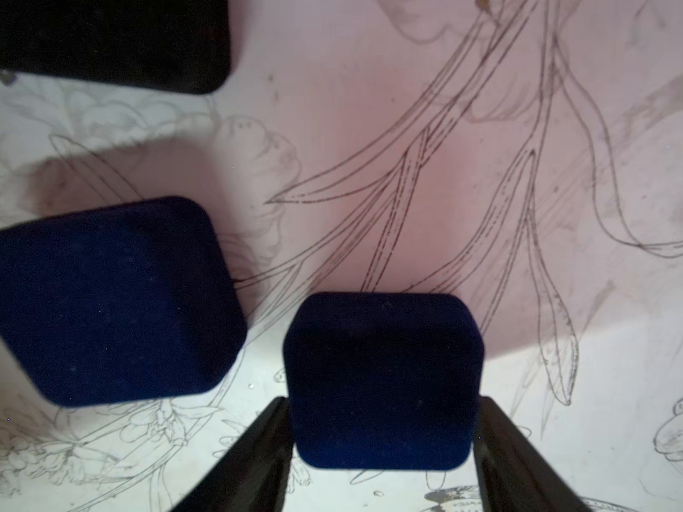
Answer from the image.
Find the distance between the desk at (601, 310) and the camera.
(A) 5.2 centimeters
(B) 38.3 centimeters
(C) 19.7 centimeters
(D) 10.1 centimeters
D
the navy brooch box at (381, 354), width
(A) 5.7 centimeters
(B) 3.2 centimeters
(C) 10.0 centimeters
A
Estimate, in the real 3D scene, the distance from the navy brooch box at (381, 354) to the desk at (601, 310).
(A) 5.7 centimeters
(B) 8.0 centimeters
B
